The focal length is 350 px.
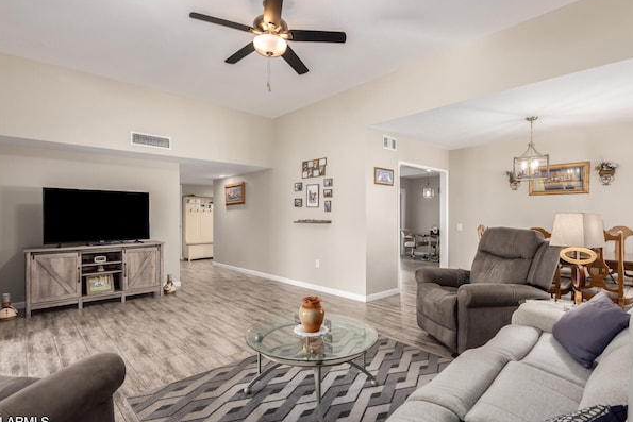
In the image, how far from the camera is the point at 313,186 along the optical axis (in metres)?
5.51

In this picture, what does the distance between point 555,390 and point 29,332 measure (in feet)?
14.5

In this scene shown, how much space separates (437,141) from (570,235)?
3.41m

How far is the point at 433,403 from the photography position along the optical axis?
1.34 m

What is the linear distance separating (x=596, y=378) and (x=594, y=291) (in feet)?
9.36

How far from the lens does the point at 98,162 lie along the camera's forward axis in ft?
16.0

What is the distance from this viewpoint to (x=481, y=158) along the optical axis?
20.1 ft

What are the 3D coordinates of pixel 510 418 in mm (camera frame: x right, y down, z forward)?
(690, 740, 1227)

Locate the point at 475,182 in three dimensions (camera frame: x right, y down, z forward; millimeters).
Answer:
(2829, -510, 6194)

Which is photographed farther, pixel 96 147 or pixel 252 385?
pixel 96 147

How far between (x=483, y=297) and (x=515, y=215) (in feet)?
12.0

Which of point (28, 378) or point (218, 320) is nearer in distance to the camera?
point (28, 378)

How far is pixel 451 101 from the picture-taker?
3750mm

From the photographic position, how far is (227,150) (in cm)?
569

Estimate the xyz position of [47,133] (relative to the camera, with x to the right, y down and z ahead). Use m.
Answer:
(-3.18, -0.91, 4.06)

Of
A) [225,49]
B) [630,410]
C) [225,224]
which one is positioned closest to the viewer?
[630,410]

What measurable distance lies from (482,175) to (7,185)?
6.99 m

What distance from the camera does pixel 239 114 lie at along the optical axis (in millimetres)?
5882

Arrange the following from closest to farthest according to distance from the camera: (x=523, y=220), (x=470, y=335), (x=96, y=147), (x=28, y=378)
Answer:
(x=28, y=378)
(x=470, y=335)
(x=96, y=147)
(x=523, y=220)

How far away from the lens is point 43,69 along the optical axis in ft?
13.3

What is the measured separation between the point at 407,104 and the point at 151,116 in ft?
11.5

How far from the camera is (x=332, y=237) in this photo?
5.22m

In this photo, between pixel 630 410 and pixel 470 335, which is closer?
pixel 630 410
